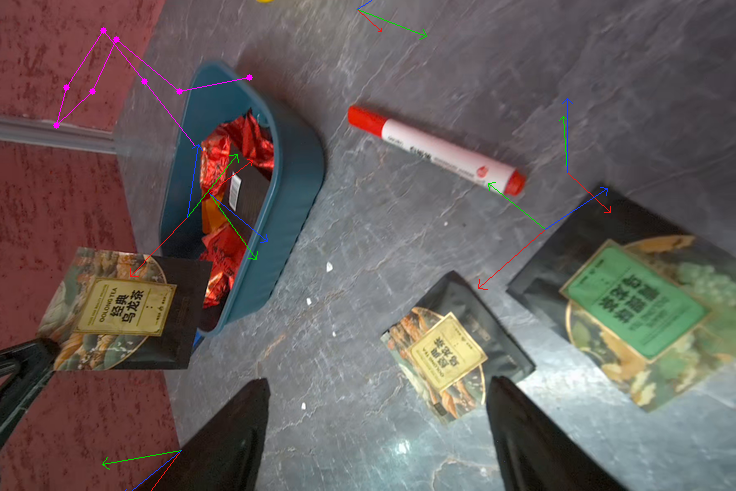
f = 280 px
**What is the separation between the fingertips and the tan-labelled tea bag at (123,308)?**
20.6 centimetres

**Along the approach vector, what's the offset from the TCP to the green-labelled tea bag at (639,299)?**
5.7 centimetres

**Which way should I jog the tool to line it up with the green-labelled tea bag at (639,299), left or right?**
Right

